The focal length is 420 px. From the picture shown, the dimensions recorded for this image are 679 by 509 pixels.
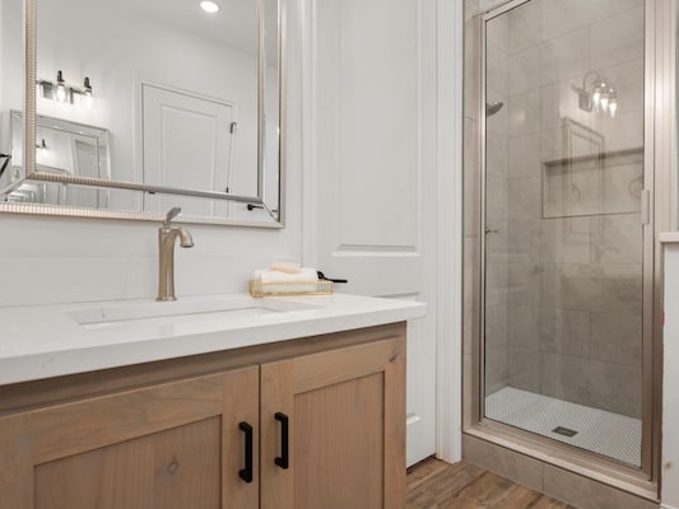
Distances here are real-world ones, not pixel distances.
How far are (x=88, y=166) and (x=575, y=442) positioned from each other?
6.41 ft

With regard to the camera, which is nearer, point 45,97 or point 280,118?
point 45,97

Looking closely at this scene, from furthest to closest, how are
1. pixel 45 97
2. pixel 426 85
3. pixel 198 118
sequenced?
1. pixel 426 85
2. pixel 198 118
3. pixel 45 97

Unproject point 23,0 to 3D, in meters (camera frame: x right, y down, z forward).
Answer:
(-0.73, -0.59, 1.01)

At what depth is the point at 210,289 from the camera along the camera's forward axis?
125 centimetres

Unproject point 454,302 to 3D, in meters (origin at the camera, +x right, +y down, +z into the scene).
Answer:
(0.53, 0.22, 1.90)

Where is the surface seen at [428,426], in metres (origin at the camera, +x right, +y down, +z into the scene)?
(0.41, 0.79, 1.90)

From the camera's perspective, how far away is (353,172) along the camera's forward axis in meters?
1.64

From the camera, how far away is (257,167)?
138cm

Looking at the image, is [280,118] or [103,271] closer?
[103,271]

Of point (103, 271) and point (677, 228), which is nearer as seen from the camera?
point (103, 271)

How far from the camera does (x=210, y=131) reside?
1.30m

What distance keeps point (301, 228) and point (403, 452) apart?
80 cm

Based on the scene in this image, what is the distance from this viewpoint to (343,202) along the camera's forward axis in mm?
1606

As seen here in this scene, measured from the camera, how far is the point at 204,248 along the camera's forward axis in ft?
4.18

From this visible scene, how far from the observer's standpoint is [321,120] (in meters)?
1.54

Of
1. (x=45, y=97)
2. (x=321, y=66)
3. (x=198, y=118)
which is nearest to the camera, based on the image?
(x=45, y=97)

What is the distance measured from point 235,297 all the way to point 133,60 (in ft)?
2.29

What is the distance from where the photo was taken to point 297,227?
148 cm

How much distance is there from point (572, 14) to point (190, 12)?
5.05 feet

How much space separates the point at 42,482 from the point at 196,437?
0.20 meters

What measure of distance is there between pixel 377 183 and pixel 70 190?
1.06 meters

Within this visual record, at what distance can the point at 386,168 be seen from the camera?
1.75 metres
